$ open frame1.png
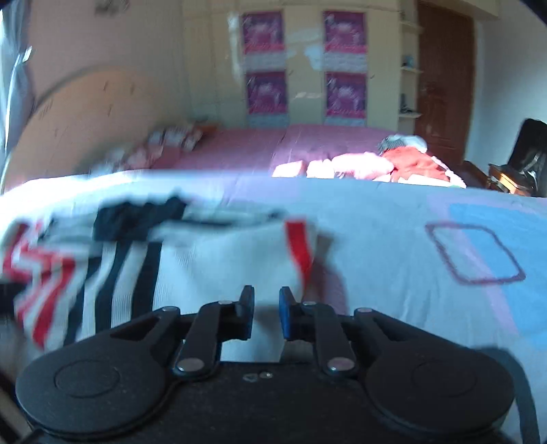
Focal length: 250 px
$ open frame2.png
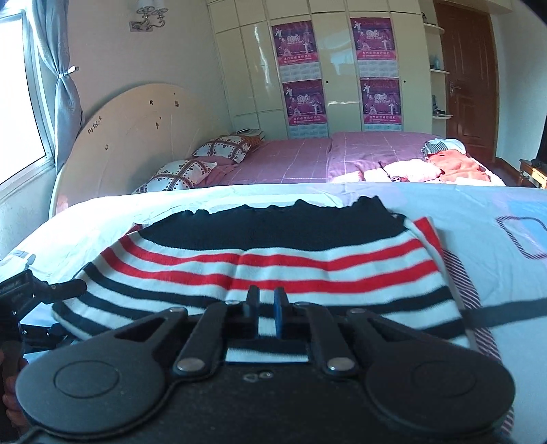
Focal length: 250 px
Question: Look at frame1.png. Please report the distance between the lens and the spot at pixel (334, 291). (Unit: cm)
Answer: 19.3

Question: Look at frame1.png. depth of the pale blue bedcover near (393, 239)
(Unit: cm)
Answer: 24.0

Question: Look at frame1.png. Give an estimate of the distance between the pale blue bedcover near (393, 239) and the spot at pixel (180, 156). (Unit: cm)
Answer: 143.0

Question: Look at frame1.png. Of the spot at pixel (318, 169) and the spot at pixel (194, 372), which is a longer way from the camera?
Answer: spot at pixel (318, 169)

